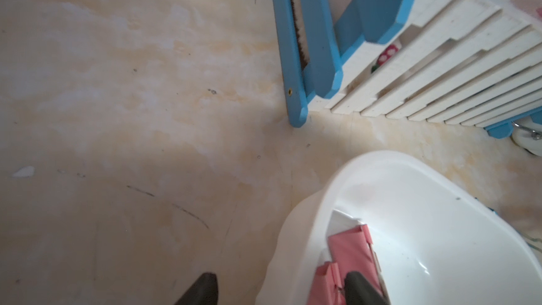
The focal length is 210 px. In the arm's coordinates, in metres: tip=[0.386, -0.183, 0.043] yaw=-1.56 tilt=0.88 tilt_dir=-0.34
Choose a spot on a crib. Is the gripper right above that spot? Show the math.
Crib: pixel (479, 68)
Where the gripper would land: (256, 276)
Error right in the picture ≈ 0.134 m
Error up in the picture ≈ 0.124 m
Picture right, in the arm's axes = (cos(yaw), sin(yaw)) = (cos(-1.56), sin(-1.56)) = (0.011, -1.000)
Picture up, in the arm's axes = (-sin(yaw), cos(yaw)) = (1.000, 0.011)
Move = error right × picture right + error up × picture up = 0.134 × (0.011, -1.000) + 0.124 × (1.000, 0.011) = (0.125, -0.133) m
Goal = tip + move = (0.386, -0.183) + (0.125, -0.133) = (0.511, -0.316) m
Length of the move = √(0.125² + (-0.133)²) = 0.183 m
Lined up (within 0.02 m)? 0.183 ≥ 0.02, so no
